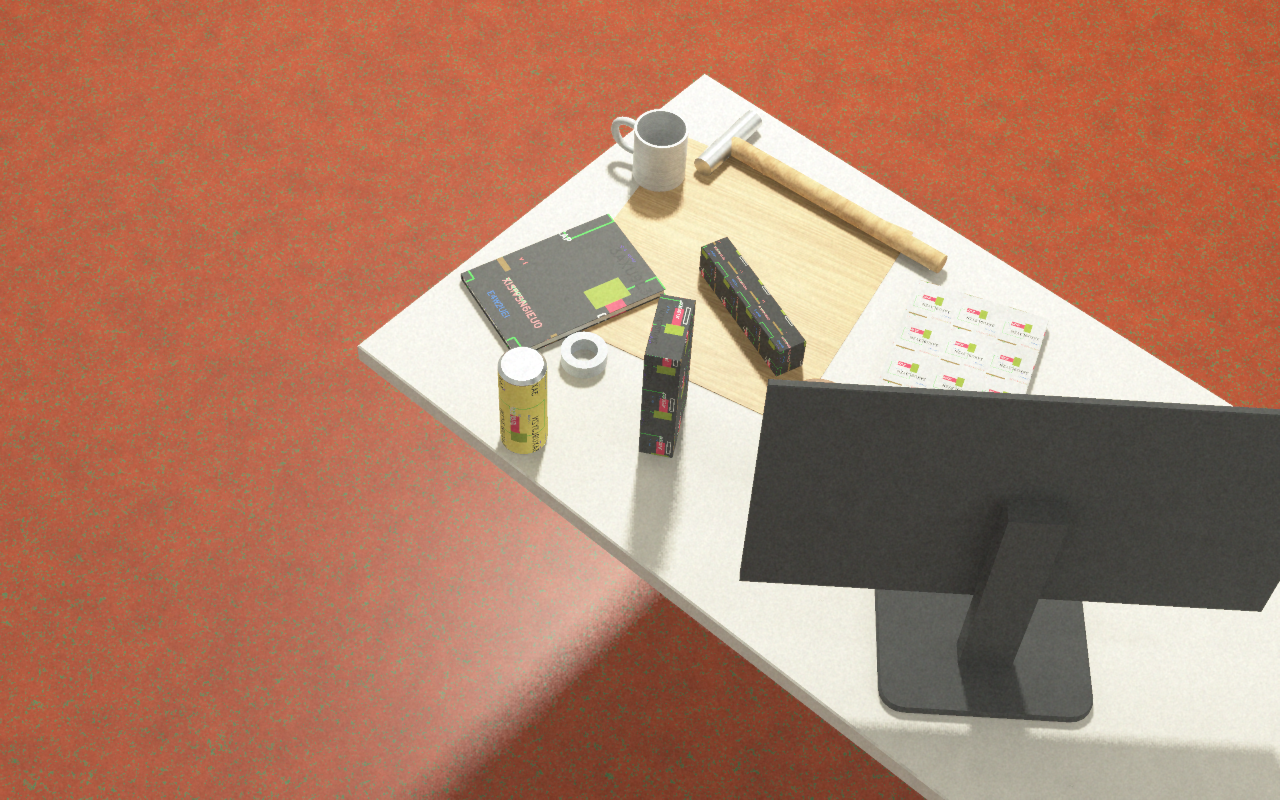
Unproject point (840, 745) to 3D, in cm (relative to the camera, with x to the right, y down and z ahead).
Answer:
(28.6, 49.2, 264.9)

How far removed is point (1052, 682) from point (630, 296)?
664 millimetres

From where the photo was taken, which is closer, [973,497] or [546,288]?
[973,497]

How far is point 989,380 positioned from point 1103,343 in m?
0.163

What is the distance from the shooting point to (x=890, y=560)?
181.4 centimetres

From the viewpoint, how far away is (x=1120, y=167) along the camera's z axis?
11.011 ft

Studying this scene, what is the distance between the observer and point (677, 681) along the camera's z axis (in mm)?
2701

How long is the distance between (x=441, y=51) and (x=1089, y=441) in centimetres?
210.3

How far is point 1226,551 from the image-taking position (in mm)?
1773

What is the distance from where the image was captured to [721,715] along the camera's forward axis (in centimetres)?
267.1

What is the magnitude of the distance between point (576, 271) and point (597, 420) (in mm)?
212

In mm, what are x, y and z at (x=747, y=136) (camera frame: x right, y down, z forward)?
(136, -334, 2356)

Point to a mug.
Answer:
(656, 148)

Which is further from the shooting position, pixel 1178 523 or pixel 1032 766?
pixel 1032 766

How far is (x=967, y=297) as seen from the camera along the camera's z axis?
221.0 centimetres

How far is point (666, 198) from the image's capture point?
2308 mm

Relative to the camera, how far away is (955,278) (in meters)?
2.248

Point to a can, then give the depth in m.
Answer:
(523,400), 1.985 m

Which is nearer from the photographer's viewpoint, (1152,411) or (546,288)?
(1152,411)
